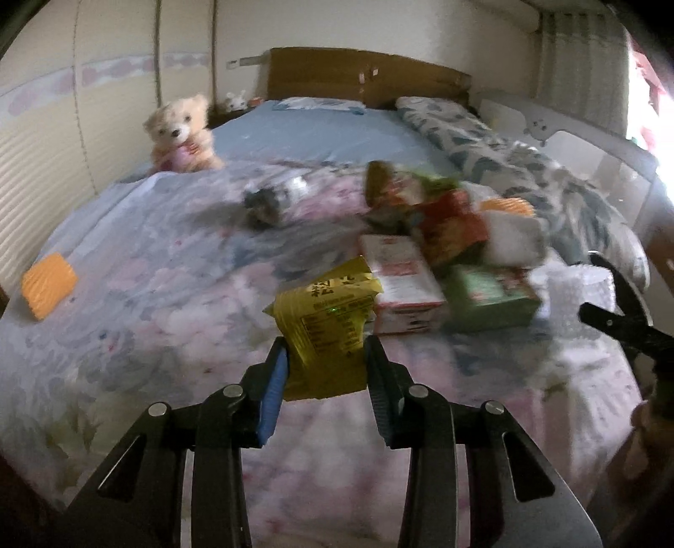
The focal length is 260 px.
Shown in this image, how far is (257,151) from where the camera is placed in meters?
0.759

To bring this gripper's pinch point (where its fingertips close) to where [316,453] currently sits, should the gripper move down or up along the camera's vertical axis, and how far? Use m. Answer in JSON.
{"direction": "down", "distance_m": 0.062}

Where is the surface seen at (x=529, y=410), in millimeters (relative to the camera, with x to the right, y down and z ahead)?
(148, 96, 124)

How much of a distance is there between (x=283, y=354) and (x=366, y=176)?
0.217 metres

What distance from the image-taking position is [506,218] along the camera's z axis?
18.7 cm

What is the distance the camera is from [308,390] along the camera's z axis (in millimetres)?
110

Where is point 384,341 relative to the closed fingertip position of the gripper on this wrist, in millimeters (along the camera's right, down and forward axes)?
(42, 10, 46)

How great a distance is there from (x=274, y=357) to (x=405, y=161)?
834 mm

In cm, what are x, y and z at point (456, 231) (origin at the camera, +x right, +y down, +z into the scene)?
(11.1, -3.8, 19.6)

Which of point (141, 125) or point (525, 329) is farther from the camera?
point (141, 125)

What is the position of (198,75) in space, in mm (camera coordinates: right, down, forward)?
(-1094, -1744, 1548)

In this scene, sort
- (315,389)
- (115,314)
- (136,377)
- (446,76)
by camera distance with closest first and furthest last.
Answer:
(315,389), (136,377), (115,314), (446,76)

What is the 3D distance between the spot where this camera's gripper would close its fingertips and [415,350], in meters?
0.078

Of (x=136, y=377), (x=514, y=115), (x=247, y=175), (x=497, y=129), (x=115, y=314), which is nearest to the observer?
(x=136, y=377)

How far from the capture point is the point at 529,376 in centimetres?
14.6

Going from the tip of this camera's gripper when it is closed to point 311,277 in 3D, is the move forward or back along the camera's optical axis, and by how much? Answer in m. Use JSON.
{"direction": "forward", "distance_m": 0.093}

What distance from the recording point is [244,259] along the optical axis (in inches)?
9.40

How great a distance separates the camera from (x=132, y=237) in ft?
0.879

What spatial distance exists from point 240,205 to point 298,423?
27.5 cm

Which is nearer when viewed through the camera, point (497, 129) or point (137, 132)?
point (137, 132)

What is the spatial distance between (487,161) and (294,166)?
586 millimetres

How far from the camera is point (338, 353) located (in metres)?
0.103

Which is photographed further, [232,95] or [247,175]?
[232,95]

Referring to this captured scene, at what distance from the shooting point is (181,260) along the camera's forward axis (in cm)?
23.6

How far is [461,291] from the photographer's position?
0.184 metres

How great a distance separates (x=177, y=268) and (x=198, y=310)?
0.219ft

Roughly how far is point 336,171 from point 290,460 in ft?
1.354
